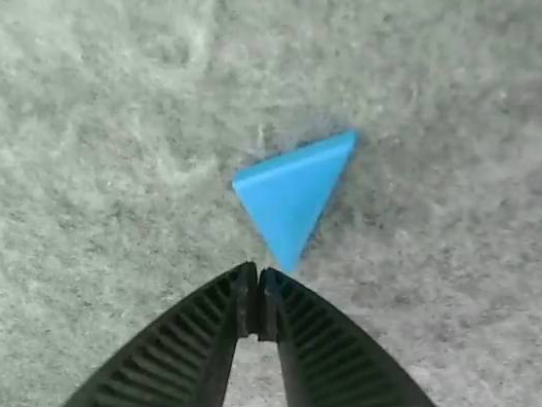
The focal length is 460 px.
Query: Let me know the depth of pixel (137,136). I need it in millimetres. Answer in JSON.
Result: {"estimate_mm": 134}
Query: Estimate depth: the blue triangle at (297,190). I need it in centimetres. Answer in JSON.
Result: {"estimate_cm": 12.3}
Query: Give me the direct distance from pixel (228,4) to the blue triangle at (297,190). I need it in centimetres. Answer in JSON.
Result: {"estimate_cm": 4.8}
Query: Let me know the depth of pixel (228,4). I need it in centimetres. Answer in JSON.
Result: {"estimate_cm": 11.0}
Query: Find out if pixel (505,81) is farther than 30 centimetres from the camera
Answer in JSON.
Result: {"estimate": false}
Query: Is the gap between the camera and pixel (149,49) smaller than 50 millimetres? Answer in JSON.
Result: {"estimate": false}
